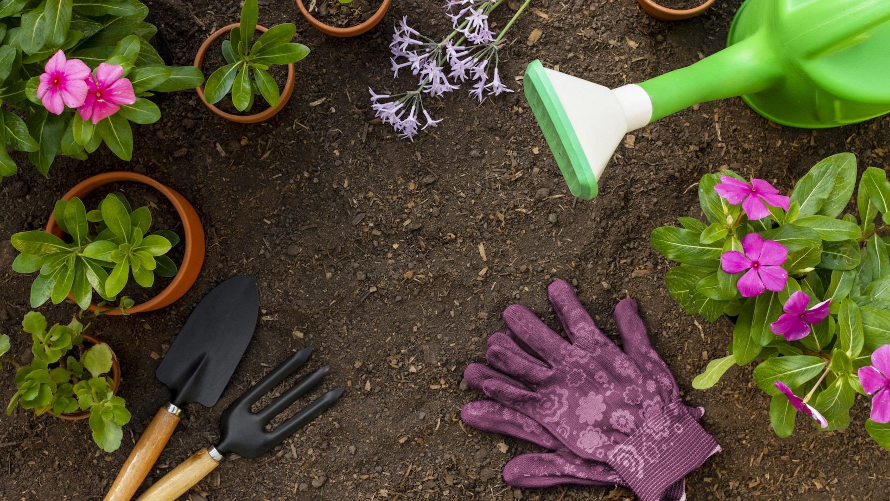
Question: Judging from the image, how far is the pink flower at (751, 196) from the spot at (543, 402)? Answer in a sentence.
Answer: The pink flower at (751, 196) and the spot at (543, 402) sit about 0.317 m from each other.

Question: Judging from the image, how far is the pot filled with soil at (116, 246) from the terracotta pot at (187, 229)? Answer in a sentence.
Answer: The pot filled with soil at (116, 246) and the terracotta pot at (187, 229) sit about 0.106 m from each other.

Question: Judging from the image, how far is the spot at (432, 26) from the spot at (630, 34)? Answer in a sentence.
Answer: The spot at (432, 26) and the spot at (630, 34) sit about 0.189 m from each other.

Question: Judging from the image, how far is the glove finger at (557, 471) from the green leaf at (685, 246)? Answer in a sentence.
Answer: The glove finger at (557, 471) and the green leaf at (685, 246) sit about 0.275 m from each other.

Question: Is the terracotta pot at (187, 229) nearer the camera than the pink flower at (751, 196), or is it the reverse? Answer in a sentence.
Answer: Of the terracotta pot at (187, 229) and the pink flower at (751, 196), the one in front from the camera's view is the pink flower.

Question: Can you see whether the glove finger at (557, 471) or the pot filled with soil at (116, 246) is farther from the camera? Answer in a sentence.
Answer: Of the glove finger at (557, 471) and the pot filled with soil at (116, 246), the one with the larger depth is the glove finger.

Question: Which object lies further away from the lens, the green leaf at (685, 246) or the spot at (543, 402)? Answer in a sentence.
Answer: As for the green leaf at (685, 246) and the spot at (543, 402), the farther away is the spot at (543, 402).

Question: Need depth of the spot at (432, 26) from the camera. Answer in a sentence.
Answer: The distance between the lens and the spot at (432, 26) is 0.725 m.

